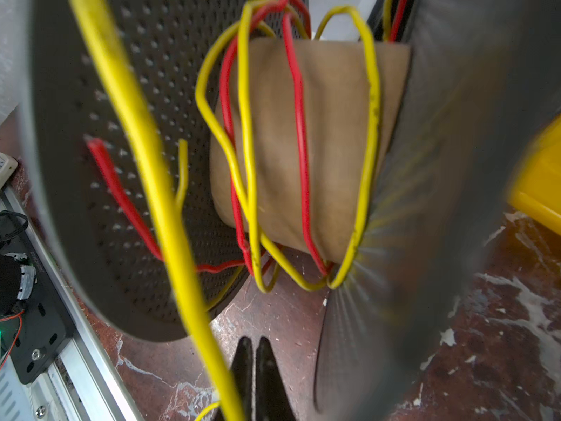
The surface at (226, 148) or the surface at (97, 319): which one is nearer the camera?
the surface at (226, 148)
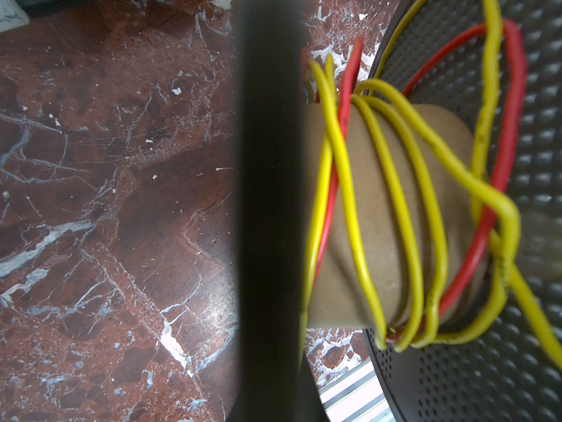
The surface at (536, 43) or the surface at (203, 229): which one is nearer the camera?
the surface at (536, 43)
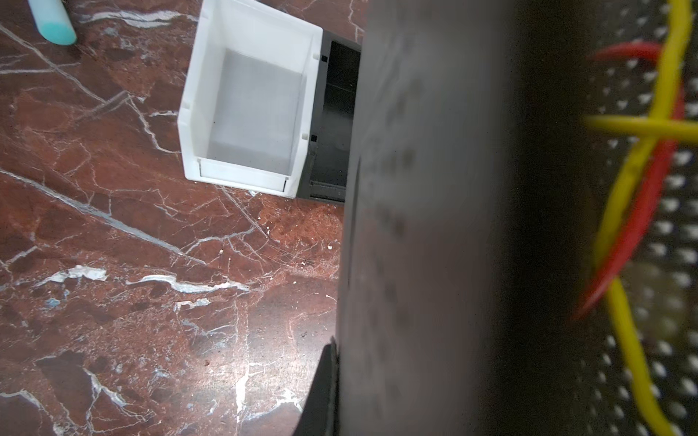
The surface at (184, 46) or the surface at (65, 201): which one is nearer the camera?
the surface at (65, 201)
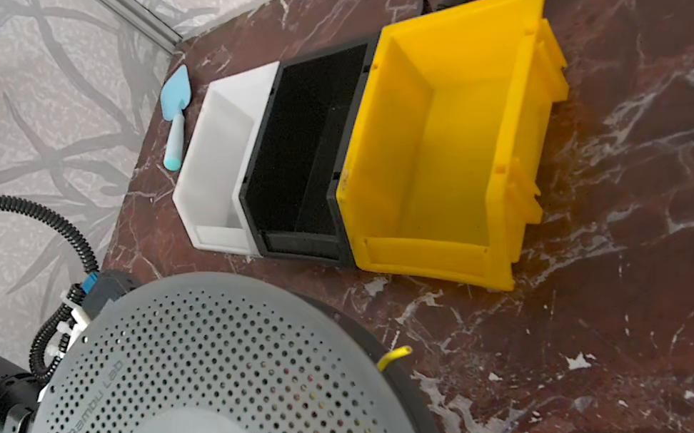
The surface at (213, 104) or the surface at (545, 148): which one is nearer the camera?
the surface at (545, 148)
